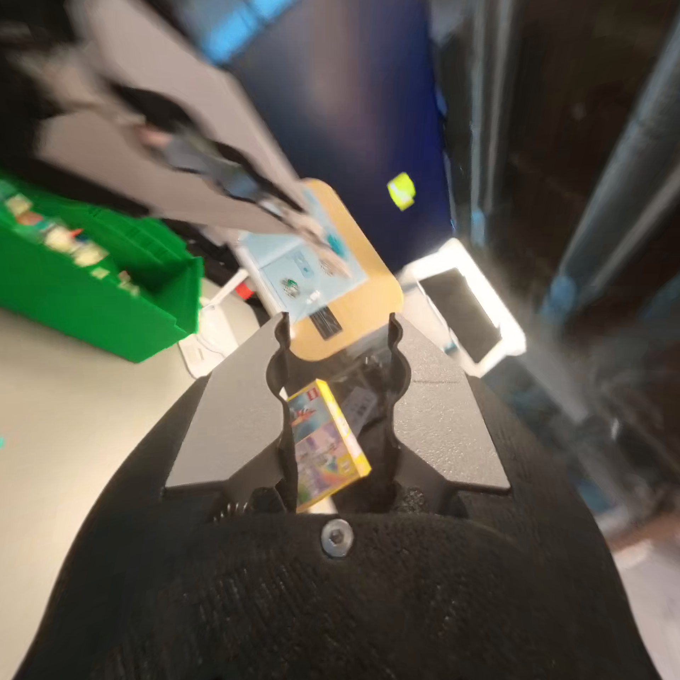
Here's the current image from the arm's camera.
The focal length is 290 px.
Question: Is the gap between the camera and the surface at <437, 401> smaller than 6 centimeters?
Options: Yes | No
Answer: No

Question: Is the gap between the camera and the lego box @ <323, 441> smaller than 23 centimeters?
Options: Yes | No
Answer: No

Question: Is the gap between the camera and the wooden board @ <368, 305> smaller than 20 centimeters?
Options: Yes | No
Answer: No

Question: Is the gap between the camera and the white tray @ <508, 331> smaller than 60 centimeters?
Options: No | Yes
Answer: Yes

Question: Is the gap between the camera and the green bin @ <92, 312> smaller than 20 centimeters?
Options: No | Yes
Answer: No

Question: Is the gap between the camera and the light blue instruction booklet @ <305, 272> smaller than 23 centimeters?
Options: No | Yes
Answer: No

